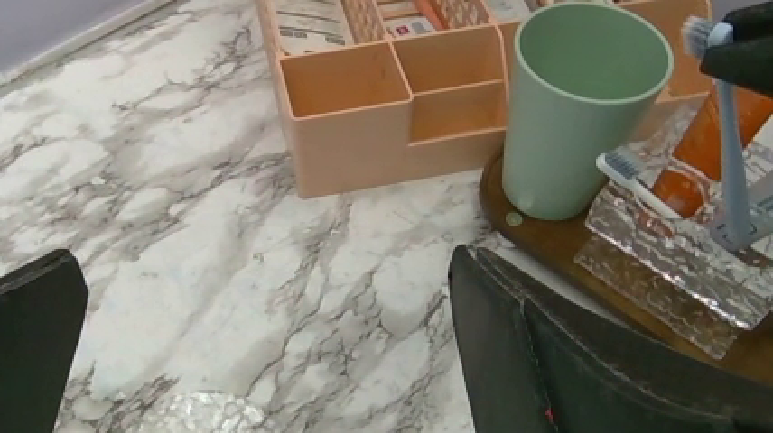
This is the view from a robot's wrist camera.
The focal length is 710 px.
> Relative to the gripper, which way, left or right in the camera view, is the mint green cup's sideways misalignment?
right
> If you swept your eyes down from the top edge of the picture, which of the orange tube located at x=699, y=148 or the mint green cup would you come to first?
the mint green cup
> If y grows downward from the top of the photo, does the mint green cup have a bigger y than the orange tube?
no
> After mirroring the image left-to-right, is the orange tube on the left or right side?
left
